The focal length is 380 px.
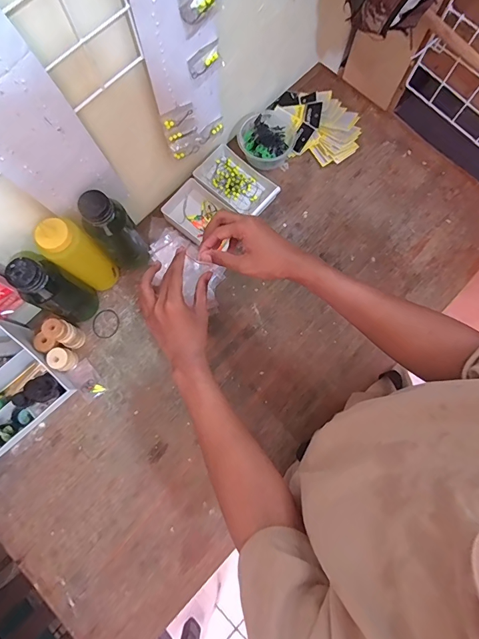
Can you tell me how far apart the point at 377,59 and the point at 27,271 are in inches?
31.24

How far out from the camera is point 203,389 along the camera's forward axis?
18.21 inches

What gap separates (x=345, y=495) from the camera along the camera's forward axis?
12.89 inches

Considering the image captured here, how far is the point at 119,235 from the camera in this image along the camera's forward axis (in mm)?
546

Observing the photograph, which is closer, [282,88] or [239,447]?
[239,447]

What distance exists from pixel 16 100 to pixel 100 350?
0.397m

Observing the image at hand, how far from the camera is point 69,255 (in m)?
0.511

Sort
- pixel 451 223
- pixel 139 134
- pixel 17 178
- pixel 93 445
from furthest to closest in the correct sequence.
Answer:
1. pixel 451 223
2. pixel 93 445
3. pixel 139 134
4. pixel 17 178

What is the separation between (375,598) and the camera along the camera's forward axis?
233 millimetres

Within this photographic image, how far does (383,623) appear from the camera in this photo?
8.58 inches

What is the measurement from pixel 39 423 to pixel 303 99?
0.733 m

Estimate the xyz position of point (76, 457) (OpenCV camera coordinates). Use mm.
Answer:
(-257, 216, 605)

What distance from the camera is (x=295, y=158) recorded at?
2.289ft

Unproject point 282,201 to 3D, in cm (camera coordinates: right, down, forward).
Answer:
(7.9, -22.1, 68.5)

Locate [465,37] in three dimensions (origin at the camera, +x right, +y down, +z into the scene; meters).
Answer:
(0.364, -0.457, 0.584)

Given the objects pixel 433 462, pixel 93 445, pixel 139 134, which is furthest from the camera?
pixel 93 445

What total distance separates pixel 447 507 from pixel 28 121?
46.5cm

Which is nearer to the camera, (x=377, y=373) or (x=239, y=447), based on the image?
(x=239, y=447)

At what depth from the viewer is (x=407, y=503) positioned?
27.1cm

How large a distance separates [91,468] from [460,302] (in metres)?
0.980

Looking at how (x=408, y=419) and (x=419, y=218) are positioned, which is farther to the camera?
(x=419, y=218)

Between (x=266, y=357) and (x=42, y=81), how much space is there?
0.472m

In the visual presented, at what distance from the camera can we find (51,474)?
1.972ft
